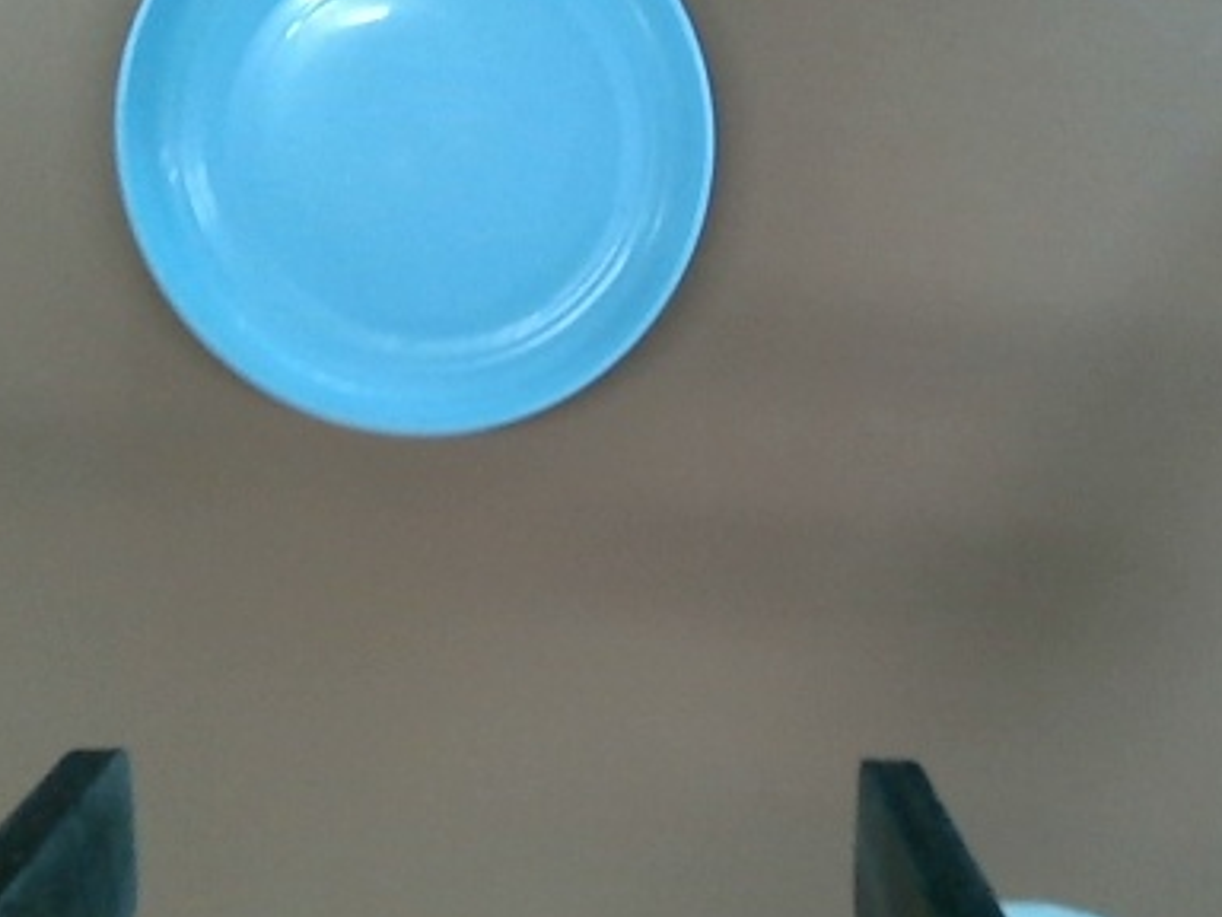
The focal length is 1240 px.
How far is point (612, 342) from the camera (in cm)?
43.4
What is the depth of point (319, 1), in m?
0.417
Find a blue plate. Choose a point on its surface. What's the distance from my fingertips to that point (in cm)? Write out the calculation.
Where the fingertips would meet: pixel (506, 788), depth ~ 16.4 cm
Blue plate: pixel (415, 135), depth ~ 42.9 cm
Forward = object depth - fingertip depth = 42.9 - 16.4 = 26.5 cm
Right of the fingertips ~ -4.9 cm
Down from the fingertips ~ -13.1 cm
Distance = sqrt(forward**2 + right**2 + down**2) = sqrt(26.5**2 + (-4.9)**2 + (-13.1)**2) = 30.0 cm
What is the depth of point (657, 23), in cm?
41.4
